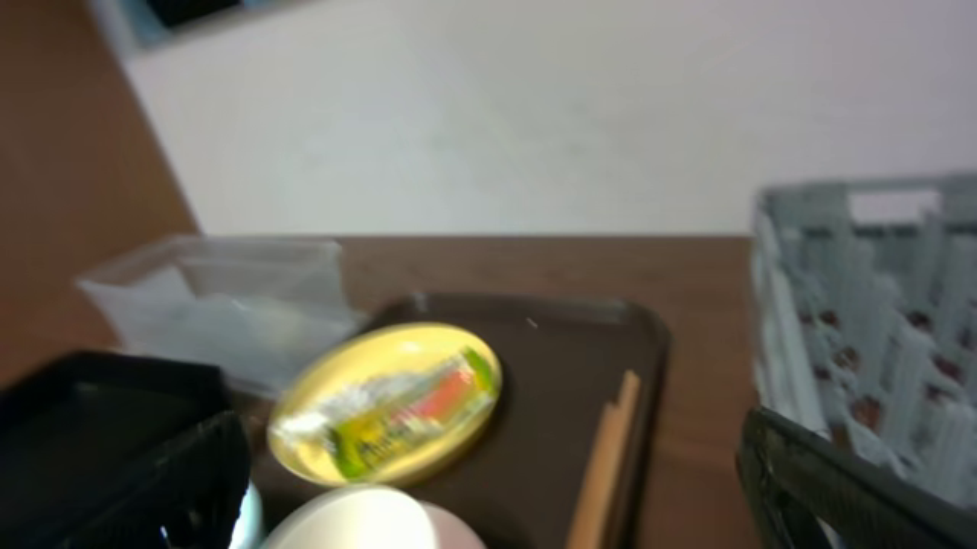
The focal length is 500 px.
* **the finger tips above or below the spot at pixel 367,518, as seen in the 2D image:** above
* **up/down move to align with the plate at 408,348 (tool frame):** down 0.188m
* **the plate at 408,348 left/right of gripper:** left
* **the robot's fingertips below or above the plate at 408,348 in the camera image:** below
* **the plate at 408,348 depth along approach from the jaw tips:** 0.322m
